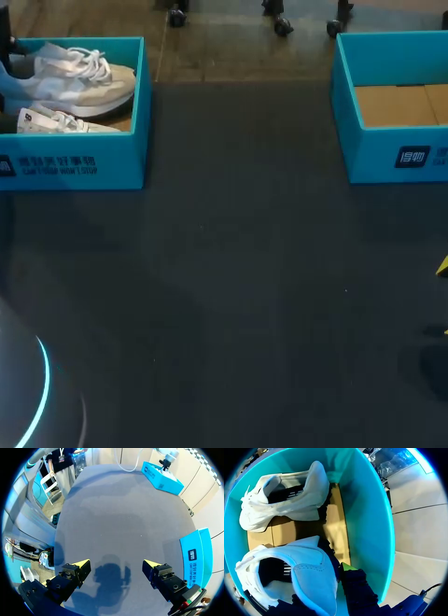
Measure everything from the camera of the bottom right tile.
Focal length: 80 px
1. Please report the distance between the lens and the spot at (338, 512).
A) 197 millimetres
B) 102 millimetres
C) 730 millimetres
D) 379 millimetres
A) 197 millimetres
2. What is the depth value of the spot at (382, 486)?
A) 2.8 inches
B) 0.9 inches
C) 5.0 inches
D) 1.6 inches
A) 2.8 inches
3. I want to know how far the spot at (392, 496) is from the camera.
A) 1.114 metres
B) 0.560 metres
A) 1.114 metres
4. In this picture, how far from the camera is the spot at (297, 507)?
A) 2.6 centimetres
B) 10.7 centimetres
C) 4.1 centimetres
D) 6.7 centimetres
B) 10.7 centimetres
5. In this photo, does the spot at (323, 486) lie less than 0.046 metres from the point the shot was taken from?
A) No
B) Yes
A) No
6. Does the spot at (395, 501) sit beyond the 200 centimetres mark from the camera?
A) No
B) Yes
A) No
